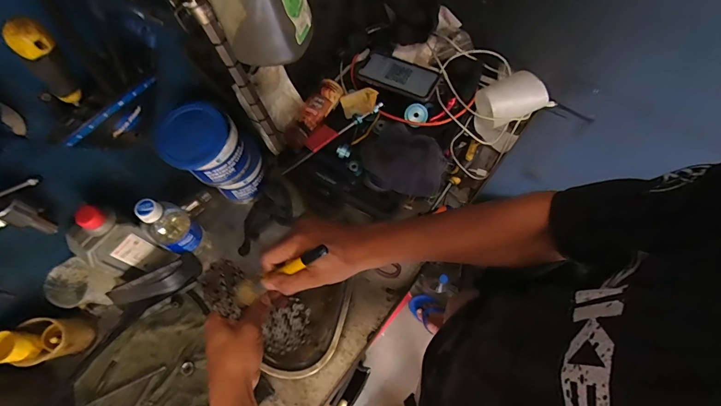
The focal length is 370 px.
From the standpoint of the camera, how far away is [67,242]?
513mm

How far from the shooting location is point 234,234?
689 mm

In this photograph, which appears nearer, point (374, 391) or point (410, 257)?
point (410, 257)

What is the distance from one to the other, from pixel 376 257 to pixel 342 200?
247 mm

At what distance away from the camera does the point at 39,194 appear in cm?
47.2

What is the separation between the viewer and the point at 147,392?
0.558 meters

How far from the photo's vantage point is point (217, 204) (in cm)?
68.7

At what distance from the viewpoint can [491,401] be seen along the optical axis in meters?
0.318

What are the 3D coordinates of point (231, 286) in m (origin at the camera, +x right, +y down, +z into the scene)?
(-0.167, 0.108, 0.474)

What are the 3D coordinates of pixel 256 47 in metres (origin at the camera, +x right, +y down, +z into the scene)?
(-0.077, -0.115, 0.272)

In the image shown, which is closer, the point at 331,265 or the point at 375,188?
the point at 331,265

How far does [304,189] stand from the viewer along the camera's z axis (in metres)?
0.650

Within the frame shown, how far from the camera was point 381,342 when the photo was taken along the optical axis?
139.9 centimetres

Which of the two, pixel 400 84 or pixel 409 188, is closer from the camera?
pixel 409 188

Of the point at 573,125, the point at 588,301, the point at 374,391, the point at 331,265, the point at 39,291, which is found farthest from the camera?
the point at 374,391

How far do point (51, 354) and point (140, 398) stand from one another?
0.139 m

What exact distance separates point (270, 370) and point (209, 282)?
0.189m

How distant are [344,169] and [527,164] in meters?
0.488

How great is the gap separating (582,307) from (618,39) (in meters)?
0.507

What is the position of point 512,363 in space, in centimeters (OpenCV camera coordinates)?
(13.2, 13.9, 31.7)

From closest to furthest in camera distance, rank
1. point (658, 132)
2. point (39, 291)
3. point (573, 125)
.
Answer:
point (39, 291) → point (658, 132) → point (573, 125)

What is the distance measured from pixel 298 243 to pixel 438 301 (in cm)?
109.1

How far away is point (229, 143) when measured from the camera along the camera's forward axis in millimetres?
542
